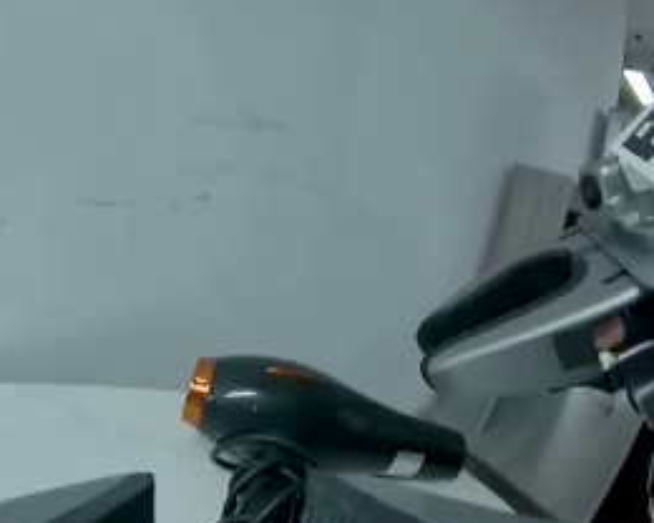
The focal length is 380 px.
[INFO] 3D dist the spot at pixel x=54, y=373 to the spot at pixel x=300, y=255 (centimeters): 35.7
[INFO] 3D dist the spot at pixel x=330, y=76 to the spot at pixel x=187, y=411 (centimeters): 42.8
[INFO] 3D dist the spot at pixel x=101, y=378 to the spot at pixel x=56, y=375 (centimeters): 5.6
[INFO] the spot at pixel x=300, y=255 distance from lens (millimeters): 533
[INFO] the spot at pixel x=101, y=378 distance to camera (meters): 0.387
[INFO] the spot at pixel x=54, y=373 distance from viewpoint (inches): 13.6
